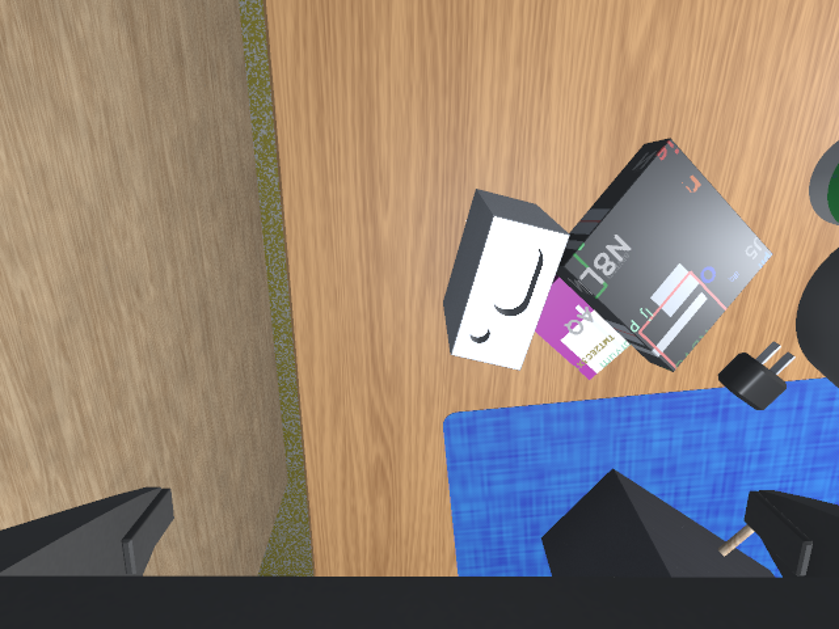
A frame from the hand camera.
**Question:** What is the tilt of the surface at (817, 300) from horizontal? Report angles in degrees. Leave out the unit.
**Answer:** 84

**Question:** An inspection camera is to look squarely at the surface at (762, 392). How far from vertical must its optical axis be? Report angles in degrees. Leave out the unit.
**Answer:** 0

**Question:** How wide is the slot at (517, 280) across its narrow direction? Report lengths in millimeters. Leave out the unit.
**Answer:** 17

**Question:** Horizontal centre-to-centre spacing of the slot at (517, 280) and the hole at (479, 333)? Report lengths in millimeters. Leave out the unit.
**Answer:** 31

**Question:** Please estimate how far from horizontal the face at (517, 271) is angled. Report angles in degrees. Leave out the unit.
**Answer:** 0

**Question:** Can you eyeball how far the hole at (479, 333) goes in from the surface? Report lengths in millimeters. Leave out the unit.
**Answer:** 7

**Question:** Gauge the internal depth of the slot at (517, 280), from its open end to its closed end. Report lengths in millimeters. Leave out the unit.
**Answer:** 9

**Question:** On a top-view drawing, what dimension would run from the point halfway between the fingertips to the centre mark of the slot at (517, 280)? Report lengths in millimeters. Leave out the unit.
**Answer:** 40

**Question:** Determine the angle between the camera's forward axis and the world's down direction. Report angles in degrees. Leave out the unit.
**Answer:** 22

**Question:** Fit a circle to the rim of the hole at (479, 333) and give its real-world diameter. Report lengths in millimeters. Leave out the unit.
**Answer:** 10

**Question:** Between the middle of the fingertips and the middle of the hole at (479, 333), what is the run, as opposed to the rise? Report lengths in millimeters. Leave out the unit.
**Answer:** 43

